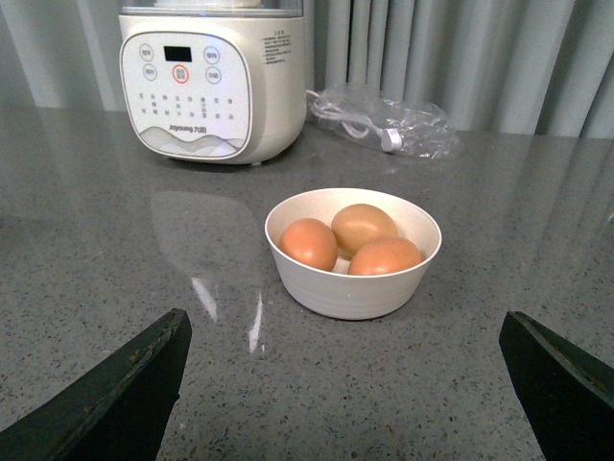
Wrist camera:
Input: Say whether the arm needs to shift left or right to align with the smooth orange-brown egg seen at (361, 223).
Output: Right.
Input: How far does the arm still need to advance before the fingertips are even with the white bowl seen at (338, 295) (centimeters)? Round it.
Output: About 11 cm.
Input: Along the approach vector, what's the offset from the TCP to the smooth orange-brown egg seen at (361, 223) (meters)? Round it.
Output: About 0.17 m.
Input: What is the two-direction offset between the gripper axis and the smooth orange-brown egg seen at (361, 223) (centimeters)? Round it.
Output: Right by 3 cm and down by 6 cm.
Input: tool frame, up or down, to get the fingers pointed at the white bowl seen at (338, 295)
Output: Down.
